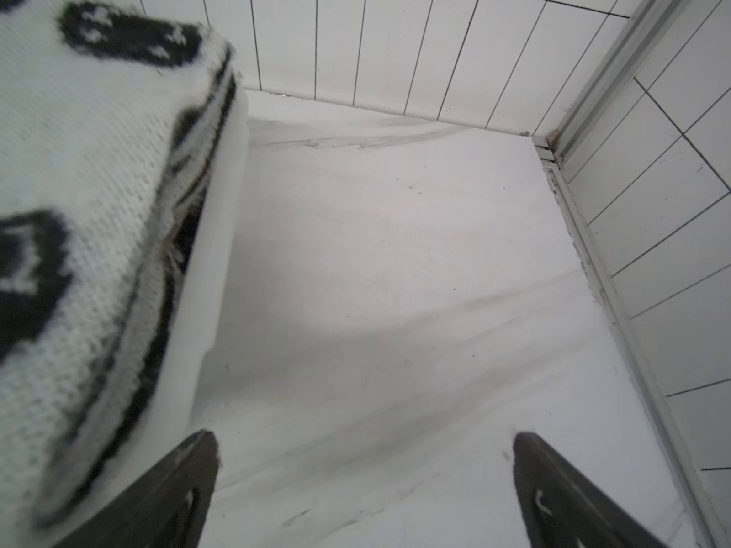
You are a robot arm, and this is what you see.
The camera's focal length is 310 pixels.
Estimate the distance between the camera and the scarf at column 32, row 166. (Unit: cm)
11.0 centimeters
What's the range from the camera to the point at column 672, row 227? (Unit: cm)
33.5 centimeters
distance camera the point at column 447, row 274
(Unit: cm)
29.5 centimeters
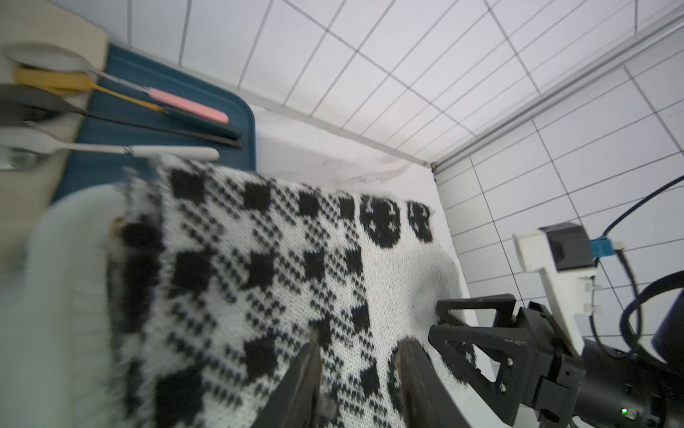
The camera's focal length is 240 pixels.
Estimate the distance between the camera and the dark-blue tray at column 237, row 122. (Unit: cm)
35.9 centimeters
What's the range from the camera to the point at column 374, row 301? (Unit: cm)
21.6 centimeters
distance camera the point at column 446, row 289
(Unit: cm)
28.5 centimeters
